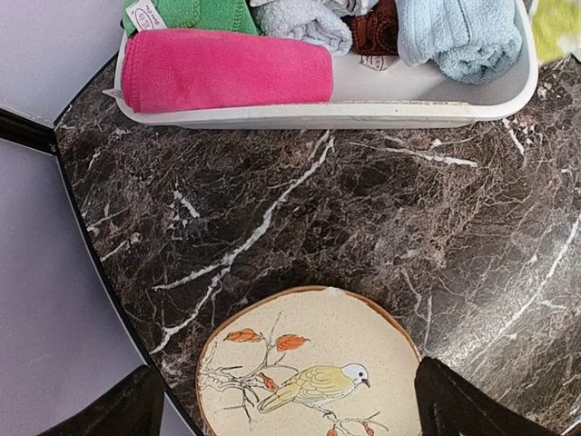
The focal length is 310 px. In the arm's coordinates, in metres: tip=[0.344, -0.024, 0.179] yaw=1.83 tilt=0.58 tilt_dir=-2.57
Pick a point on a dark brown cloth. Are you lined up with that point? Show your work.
Dark brown cloth: pixel (374, 29)
Where the gripper would land: (326, 311)
Gap right in the picture ≈ 0.053 m
Gap up in the picture ≈ 0.224 m
Picture right, in the arm's axes = (cos(yaw), sin(yaw)) = (cos(1.83), sin(1.83)) = (-0.256, 0.967)
Picture up, in the arm's axes = (-sin(yaw), cos(yaw)) = (-0.967, -0.256)
Move = gap right × picture right + gap up × picture up = 0.053 × (-0.256, 0.967) + 0.224 × (-0.967, -0.256) = (-0.230, -0.006) m
Target = tip + move = (0.344, -0.024) + (-0.230, -0.006) = (0.114, -0.030) m
Distance to move = √((-0.230)² + (-0.006)²) = 0.230 m
Lined up (within 0.02 m)? 0.230 ≥ 0.02, so no
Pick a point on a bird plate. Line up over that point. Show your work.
Bird plate: pixel (315, 362)
Where the gripper would land: (326, 311)
Gap right in the picture ≈ -0.010 m
Gap up in the picture ≈ -0.046 m
Picture right, in the arm's axes = (cos(yaw), sin(yaw)) = (cos(1.83), sin(1.83)) = (-0.256, 0.967)
Picture up, in the arm's axes = (-sin(yaw), cos(yaw)) = (-0.967, -0.256)
Move = gap right × picture right + gap up × picture up = -0.010 × (-0.256, 0.967) + (-0.046) × (-0.967, -0.256) = (0.047, 0.002) m
Target = tip + move = (0.344, -0.024) + (0.047, 0.002) = (0.391, -0.022) m
Distance to move = √(0.047² + 0.002²) = 0.047 m
Already lined up (within 0.02 m)? 0.047 ≥ 0.02, so no
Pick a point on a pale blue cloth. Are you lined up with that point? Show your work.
Pale blue cloth: pixel (470, 36)
Where the gripper would land: (326, 311)
Gap right in the picture ≈ 0.118 m
Gap up in the picture ≈ 0.189 m
Picture right, in the arm's axes = (cos(yaw), sin(yaw)) = (cos(1.83), sin(1.83)) = (-0.256, 0.967)
Picture up, in the arm's axes = (-sin(yaw), cos(yaw)) = (-0.967, -0.256)
Move = gap right × picture right + gap up × picture up = 0.118 × (-0.256, 0.967) + 0.189 × (-0.967, -0.256) = (-0.213, 0.066) m
Target = tip + move = (0.344, -0.024) + (-0.213, 0.066) = (0.131, 0.042) m
Distance to move = √((-0.213)² + 0.066²) = 0.223 m
Lined up (within 0.02 m)? 0.223 ≥ 0.02, so no
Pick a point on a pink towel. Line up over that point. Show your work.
Pink towel: pixel (178, 68)
Where the gripper would land: (326, 311)
Gap right in the picture ≈ -0.083 m
Gap up in the picture ≈ 0.167 m
Picture right, in the arm's axes = (cos(yaw), sin(yaw)) = (cos(1.83), sin(1.83)) = (-0.256, 0.967)
Picture up, in the arm's axes = (-sin(yaw), cos(yaw)) = (-0.967, -0.256)
Move = gap right × picture right + gap up × picture up = -0.083 × (-0.256, 0.967) + 0.167 × (-0.967, -0.256) = (-0.140, -0.123) m
Target = tip + move = (0.344, -0.024) + (-0.140, -0.123) = (0.204, -0.147) m
Distance to move = √((-0.140)² + (-0.123)²) = 0.186 m
Already lined up (within 0.02 m)? 0.186 ≥ 0.02, so no
